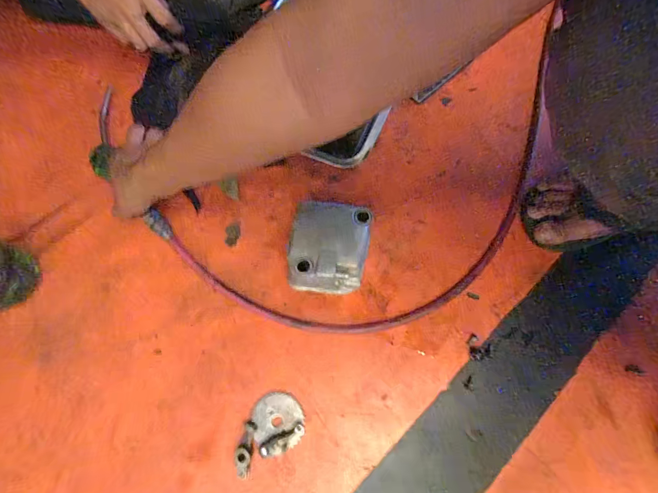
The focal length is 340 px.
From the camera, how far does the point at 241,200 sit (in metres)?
0.484

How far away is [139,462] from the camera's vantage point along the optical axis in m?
0.377

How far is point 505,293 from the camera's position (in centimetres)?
43.6

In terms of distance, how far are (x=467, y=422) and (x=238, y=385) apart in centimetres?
27.3

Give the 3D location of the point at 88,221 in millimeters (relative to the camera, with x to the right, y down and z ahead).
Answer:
(-347, -36, 484)

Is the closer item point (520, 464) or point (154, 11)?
point (520, 464)

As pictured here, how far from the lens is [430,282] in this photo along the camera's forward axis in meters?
0.441

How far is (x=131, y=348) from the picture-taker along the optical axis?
424 millimetres

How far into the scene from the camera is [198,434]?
0.389m

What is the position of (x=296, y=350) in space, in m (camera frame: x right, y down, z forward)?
(-0.040, 0.129, 0.418)

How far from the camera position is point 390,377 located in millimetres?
406

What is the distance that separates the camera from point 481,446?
1.250ft

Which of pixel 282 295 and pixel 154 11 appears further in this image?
pixel 154 11

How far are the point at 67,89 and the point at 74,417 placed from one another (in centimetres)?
49.6

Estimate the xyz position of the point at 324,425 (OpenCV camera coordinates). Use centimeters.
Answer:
(-0.6, 20.7, 38.7)

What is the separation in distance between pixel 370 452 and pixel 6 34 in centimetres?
75.2

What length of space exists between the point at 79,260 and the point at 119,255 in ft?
0.171

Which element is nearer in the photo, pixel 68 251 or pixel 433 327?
pixel 433 327

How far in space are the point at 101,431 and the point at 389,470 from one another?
13.08 inches

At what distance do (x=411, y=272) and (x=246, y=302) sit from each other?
221 mm

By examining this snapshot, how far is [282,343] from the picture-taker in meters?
0.420
